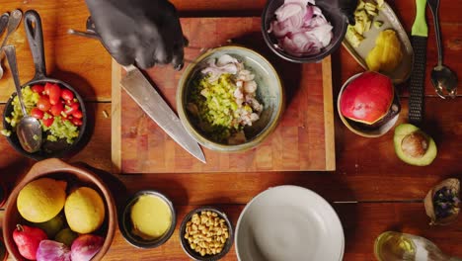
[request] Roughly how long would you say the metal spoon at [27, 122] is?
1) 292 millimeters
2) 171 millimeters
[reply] 2) 171 millimeters
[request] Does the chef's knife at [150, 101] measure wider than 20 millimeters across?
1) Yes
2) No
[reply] 1) Yes
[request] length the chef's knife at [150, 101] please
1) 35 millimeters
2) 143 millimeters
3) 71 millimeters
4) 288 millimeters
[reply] 4) 288 millimeters
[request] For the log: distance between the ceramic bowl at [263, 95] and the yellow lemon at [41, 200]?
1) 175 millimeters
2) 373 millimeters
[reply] 2) 373 millimeters
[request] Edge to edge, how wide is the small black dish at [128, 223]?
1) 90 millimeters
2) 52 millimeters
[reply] 1) 90 millimeters
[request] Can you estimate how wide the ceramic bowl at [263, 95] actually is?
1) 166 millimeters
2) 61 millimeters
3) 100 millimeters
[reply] 1) 166 millimeters
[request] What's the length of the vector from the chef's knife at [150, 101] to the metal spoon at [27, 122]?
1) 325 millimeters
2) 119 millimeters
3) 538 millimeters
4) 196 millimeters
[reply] 4) 196 millimeters
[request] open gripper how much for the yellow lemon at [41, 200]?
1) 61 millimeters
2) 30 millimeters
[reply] 1) 61 millimeters
